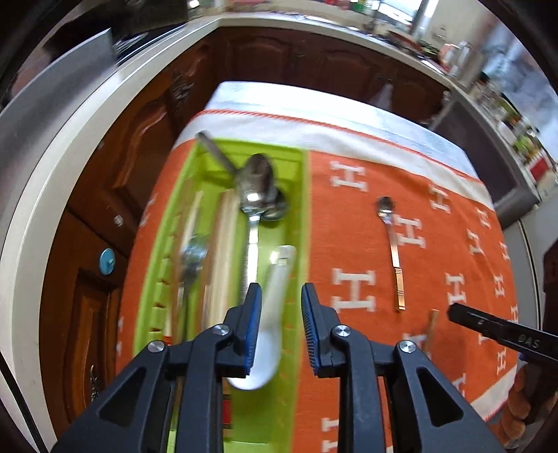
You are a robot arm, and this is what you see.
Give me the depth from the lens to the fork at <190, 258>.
0.181 m.

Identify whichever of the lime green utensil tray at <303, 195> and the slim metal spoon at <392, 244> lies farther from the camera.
The slim metal spoon.

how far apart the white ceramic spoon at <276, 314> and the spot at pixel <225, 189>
0.143 m.

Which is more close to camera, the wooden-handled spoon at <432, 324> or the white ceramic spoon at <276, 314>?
The white ceramic spoon.

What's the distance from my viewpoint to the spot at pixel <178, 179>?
0.174 m.

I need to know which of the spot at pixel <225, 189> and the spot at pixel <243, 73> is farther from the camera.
The spot at pixel <243, 73>.

